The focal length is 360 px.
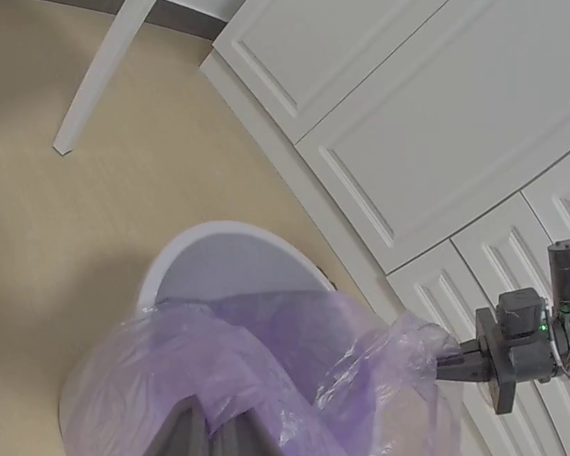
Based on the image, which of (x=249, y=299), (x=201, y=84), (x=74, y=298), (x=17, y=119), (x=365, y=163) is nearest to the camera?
(x=249, y=299)

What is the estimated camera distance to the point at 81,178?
19.19 inches

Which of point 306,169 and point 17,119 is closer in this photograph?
point 17,119

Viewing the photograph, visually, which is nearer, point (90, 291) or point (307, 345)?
point (307, 345)

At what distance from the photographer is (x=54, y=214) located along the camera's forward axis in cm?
42.0

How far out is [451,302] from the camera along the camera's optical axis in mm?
832

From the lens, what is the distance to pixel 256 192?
0.84m

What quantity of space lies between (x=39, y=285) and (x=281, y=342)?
0.29 meters

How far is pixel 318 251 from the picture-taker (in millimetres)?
904

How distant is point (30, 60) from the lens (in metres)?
0.53

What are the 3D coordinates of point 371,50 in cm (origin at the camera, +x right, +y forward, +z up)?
(21.2, 79.0, 40.4)

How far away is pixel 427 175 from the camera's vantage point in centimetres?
80.5

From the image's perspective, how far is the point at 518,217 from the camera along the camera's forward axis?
0.73m

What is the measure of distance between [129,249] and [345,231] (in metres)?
0.58

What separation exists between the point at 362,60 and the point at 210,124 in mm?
399

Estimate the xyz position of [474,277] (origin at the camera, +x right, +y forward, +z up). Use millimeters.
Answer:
(433, 797, -111)

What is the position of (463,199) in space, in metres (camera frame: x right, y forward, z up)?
(0.395, 0.779, 0.059)

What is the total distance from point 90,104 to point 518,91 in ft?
2.63

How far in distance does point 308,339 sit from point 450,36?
0.73 metres

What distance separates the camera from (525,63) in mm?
655

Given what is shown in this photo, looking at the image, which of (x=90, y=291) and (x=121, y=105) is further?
(x=121, y=105)

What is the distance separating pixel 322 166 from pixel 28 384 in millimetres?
779

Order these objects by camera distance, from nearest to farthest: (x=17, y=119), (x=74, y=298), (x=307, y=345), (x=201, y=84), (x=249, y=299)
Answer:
1. (x=307, y=345)
2. (x=249, y=299)
3. (x=74, y=298)
4. (x=17, y=119)
5. (x=201, y=84)
